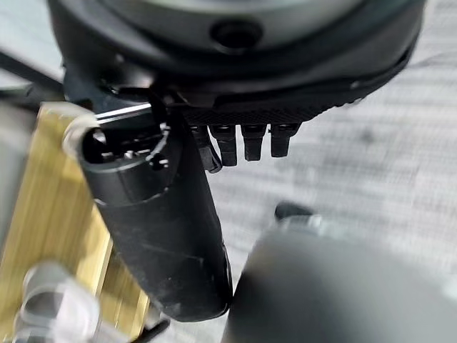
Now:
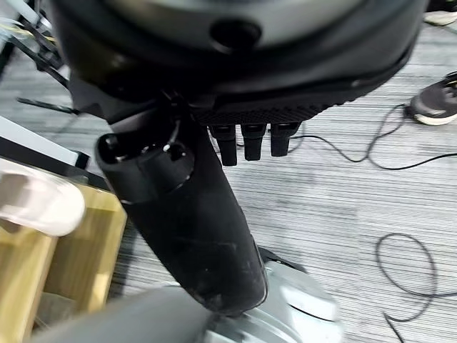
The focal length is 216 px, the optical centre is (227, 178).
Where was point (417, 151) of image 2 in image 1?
out of view
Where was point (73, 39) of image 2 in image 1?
on the gripper
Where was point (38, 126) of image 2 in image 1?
hidden
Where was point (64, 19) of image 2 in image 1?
on the gripper
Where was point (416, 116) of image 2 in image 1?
out of view
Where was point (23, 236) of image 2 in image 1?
hidden
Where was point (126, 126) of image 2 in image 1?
on the gripper
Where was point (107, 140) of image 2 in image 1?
on the gripper
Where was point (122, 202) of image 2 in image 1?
on the gripper
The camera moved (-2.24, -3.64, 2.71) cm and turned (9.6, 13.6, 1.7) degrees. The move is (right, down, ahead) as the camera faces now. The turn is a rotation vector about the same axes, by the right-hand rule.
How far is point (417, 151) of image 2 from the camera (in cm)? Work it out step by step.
Match in image 1: out of view, so can't triangulate
Estimated depth ≈ 58.5 cm
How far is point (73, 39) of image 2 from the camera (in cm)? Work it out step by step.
Match in image 1: it moves with the camera, so can't triangulate
Estimated depth ≈ 4.6 cm
